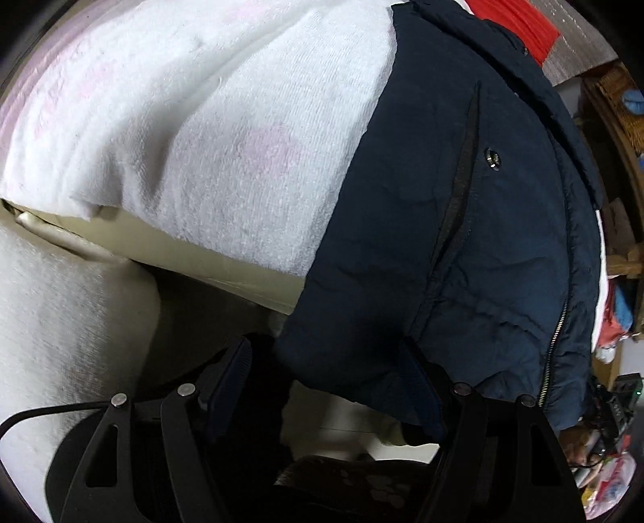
Prompt: Let me know the depth of point (438, 90).
1: 14 centimetres
2: 9 centimetres
Response: 2

Prompt: Camera-to-point (364, 238) range?
1: 9 centimetres
2: 19 centimetres
Response: 1

Prompt: distance camera point (469, 96)
1: 3 centimetres
2: 4 centimetres
3: 9 centimetres
4: 6 centimetres
Response: 3

